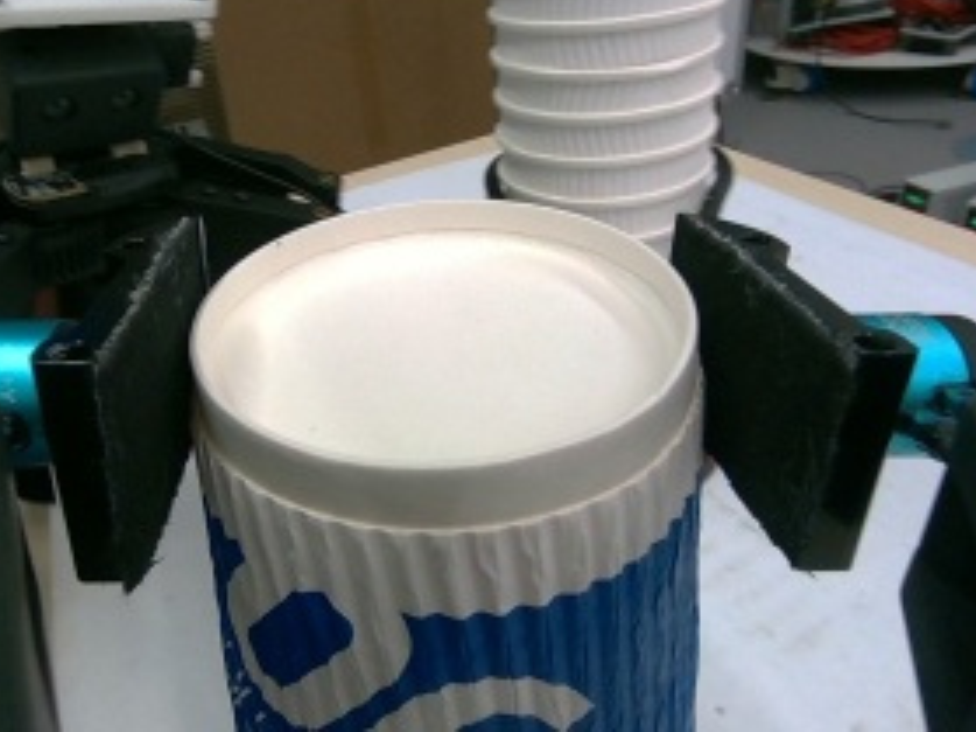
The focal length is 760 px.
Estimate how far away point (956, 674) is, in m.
0.069
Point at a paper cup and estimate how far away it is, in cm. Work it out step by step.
Position in the image: (446, 344)
Edges: (201, 465), (697, 465)
Size in the image = 697 - 201 = 496 px
Actual size ≈ 5.7 cm
Distance from the camera = focal length * actual size / size in the image = 760 * 5.7 / 496 = 8.7 cm
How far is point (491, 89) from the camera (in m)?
2.048
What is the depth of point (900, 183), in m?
1.953
